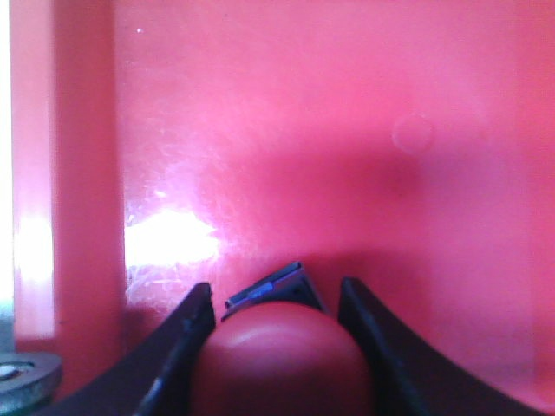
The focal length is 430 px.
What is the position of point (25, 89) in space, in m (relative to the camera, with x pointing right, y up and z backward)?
(-0.076, 0.033, -0.131)

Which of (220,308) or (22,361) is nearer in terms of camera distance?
(22,361)

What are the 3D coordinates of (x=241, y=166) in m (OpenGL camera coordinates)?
(-0.013, 0.012, -0.166)

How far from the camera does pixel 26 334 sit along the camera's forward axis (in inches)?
4.97

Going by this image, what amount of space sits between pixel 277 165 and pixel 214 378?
0.10 m

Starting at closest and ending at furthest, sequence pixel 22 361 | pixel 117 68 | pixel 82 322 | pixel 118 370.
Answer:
pixel 118 370
pixel 22 361
pixel 82 322
pixel 117 68

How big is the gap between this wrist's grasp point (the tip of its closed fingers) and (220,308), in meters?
0.05

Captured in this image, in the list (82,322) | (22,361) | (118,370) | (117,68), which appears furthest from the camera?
(117,68)

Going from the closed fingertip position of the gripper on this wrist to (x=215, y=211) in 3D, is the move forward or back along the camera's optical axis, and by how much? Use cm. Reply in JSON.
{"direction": "forward", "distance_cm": 4.8}

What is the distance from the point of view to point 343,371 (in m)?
0.09

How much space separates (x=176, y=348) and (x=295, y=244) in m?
0.09

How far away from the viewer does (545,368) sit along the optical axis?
0.553 feet

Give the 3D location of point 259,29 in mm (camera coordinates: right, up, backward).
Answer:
(-6, 66, -168)

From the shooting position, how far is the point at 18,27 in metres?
0.13

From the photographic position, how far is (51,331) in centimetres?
12.7

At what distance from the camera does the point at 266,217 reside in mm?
165

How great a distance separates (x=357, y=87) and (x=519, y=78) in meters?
0.07

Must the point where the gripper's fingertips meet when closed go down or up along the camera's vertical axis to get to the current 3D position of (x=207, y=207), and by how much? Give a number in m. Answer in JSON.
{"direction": "up", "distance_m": 0.028}

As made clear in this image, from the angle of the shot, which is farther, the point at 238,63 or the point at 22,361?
the point at 238,63

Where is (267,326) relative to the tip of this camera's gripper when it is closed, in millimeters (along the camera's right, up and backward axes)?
(-4, 6, 30)

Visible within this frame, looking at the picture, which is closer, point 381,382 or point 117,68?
point 381,382

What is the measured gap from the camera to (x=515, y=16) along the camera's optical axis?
173 millimetres

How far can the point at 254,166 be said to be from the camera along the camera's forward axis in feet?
0.54

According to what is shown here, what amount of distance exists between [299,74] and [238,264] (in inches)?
3.08

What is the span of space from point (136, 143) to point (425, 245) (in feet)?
0.39

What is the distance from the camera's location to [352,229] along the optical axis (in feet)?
0.55

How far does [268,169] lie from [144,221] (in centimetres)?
5.1
